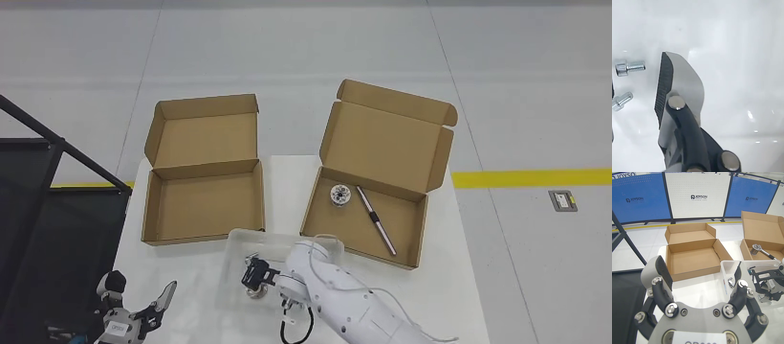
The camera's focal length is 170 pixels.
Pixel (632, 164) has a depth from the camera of 26.1 centimeters.
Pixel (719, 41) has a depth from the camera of 12.3 centimeters.
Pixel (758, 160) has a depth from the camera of 21.4 centimeters.
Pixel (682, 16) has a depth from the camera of 10.6 centimeters.
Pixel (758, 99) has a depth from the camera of 17.0 centimeters.
